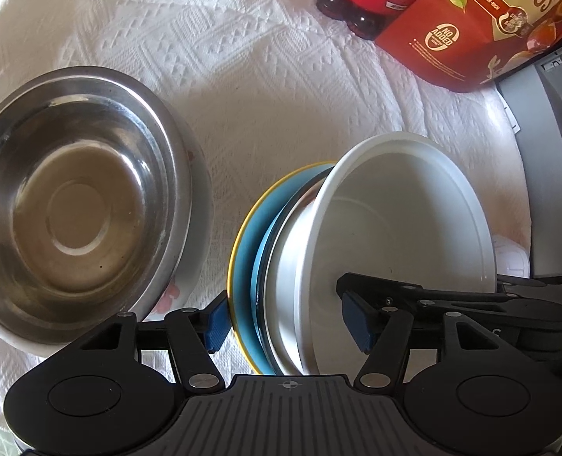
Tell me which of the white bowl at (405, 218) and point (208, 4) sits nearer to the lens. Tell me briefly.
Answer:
Looks like the white bowl at (405, 218).
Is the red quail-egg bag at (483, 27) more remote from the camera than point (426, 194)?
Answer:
Yes
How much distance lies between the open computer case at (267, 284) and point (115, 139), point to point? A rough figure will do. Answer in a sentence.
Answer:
I can't find the open computer case in this picture.
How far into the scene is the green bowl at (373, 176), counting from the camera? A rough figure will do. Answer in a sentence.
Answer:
I don't see any green bowl in this image.
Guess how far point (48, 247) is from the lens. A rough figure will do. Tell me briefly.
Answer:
Around 0.16 m.
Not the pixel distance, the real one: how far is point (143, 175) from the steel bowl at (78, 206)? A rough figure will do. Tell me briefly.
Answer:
Estimated: 0.06 m.
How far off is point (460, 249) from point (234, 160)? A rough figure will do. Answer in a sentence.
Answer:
I'd say 0.17 m.
